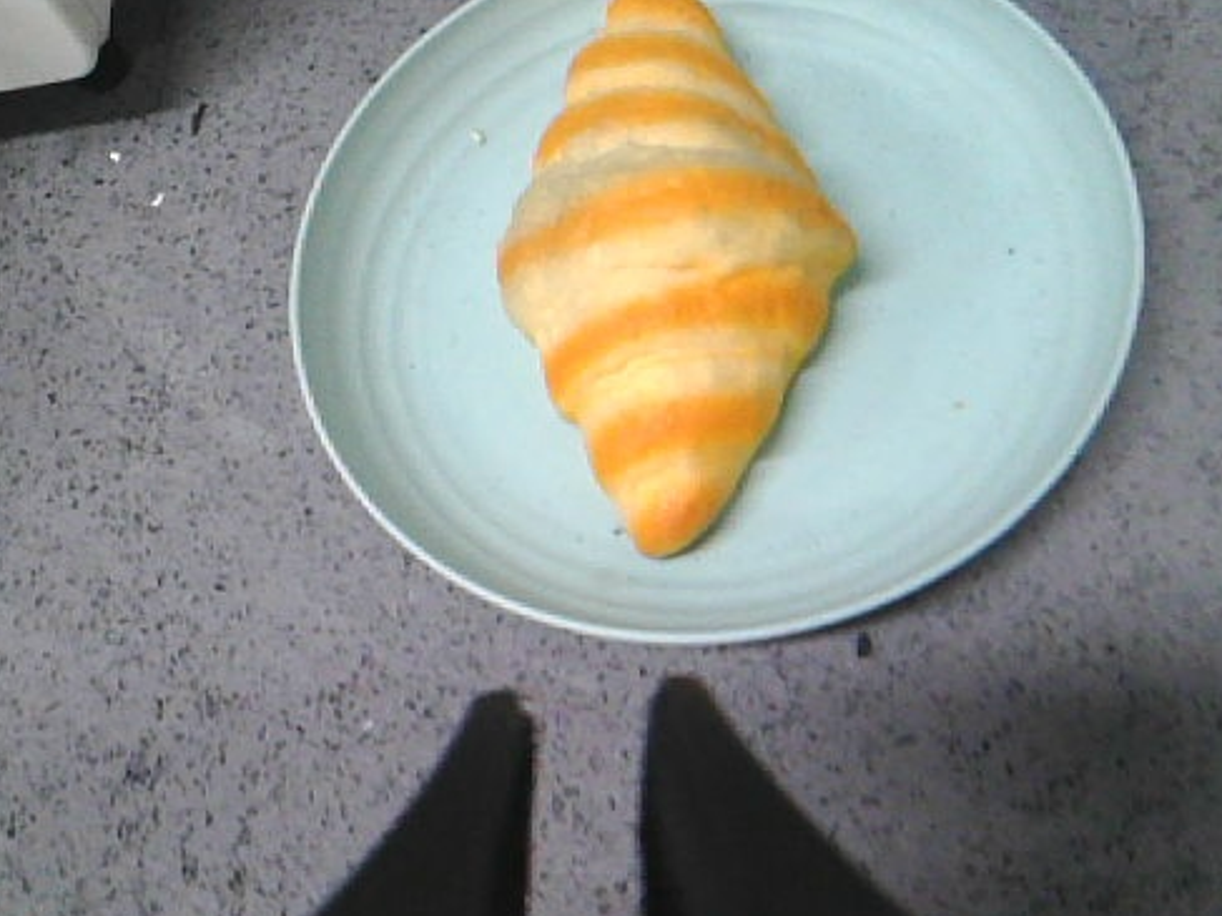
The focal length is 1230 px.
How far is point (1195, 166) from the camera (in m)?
0.313
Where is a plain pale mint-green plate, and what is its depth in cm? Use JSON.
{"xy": [957, 382], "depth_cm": 29.3}
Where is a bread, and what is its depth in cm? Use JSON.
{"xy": [673, 254], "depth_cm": 27.0}
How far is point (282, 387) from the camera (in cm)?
32.9
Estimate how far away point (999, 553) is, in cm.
27.7
